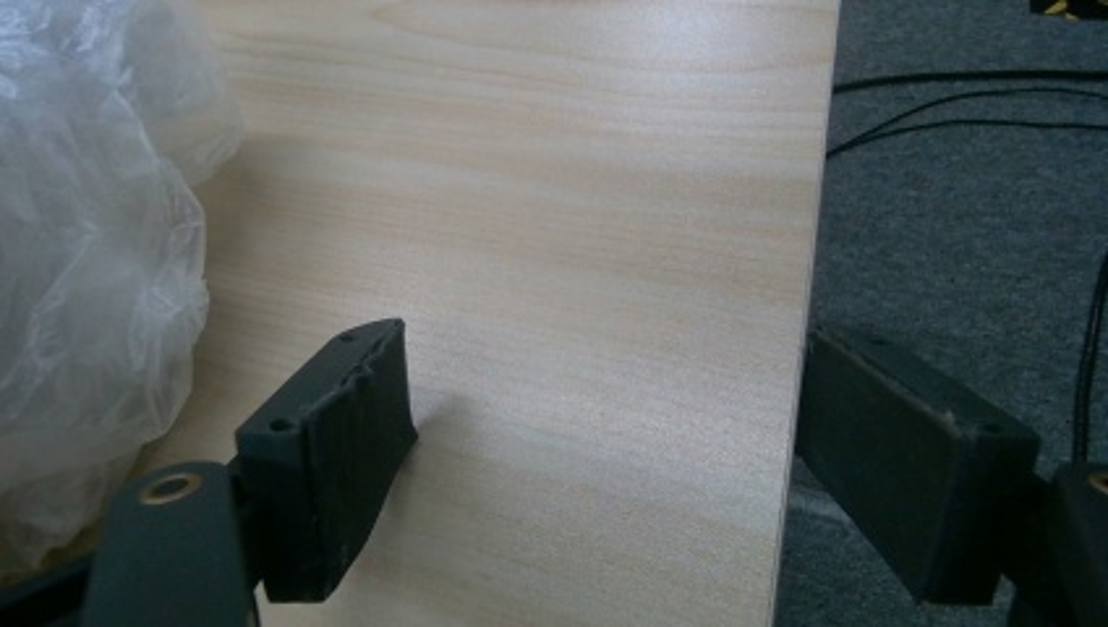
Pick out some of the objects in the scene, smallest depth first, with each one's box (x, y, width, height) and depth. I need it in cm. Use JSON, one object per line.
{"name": "clear plastic bag", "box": [0, 0, 243, 575], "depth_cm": 9.7}
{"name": "black cable", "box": [1071, 251, 37, 211], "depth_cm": 73.0}
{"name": "black cable", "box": [834, 71, 274, 23], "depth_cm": 99.5}

